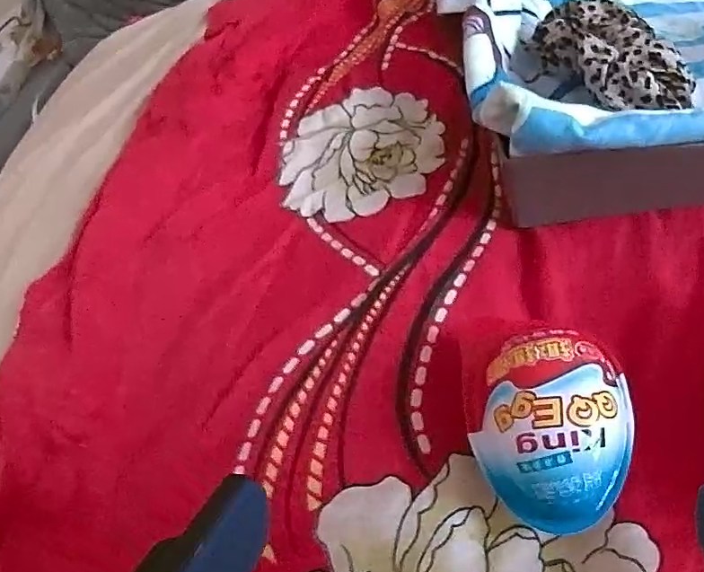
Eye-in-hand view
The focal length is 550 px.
Report the point-to-point distance between the red flowered bedspread at column 137, row 338 and the spot at pixel column 654, row 444. Round it.
Answer: Around 8 inches
Report the point-to-point distance between the leopard scrunchie at column 609, row 56 and the blue-and-red toy egg at column 555, row 424. Round it.
Answer: Around 7 inches
Report the point-to-point distance between the spot at pixel column 372, row 241 and the spot at pixel column 35, row 96. Round it.
Answer: Around 20 inches
Report the point-to-point distance between the spot at pixel column 429, row 131 and the spot at pixel column 546, row 565. Round it.
Answer: Around 8 inches
Report the point-to-point distance between the spot at pixel column 587, row 163 and the spot at pixel column 268, row 204. Round it.
Answer: Around 6 inches
the red flowered bedspread at column 137, row 338 or the blue-and-red toy egg at column 555, row 424 nearer to camera
Answer: The blue-and-red toy egg
If you measured from the camera, would the leopard scrunchie at column 609, row 56 or the spot at pixel column 268, row 204 be closer?
Answer: The leopard scrunchie at column 609, row 56
